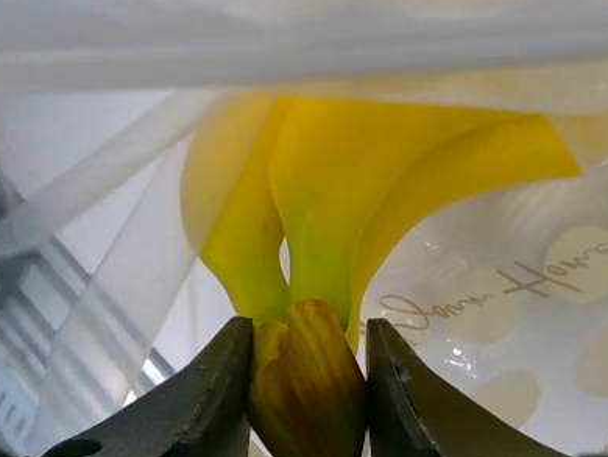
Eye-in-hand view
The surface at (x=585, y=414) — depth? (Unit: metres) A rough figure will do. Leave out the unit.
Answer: 0.24
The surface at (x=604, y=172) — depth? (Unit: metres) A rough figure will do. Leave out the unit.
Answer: 0.23
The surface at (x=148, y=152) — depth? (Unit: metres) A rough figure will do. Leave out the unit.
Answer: 0.33
